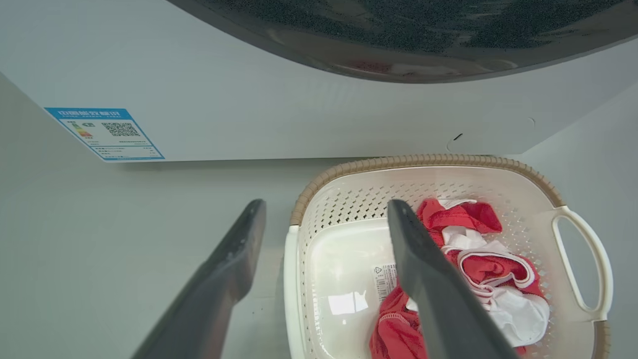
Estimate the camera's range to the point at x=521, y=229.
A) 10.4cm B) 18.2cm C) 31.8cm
C) 31.8cm
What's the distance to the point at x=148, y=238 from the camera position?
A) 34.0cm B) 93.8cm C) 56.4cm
A) 34.0cm
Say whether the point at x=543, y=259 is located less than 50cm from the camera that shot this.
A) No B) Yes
B) Yes
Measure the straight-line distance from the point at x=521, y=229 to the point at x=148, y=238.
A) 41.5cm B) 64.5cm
A) 41.5cm
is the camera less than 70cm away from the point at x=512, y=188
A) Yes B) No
A) Yes
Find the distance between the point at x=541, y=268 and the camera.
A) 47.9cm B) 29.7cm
B) 29.7cm
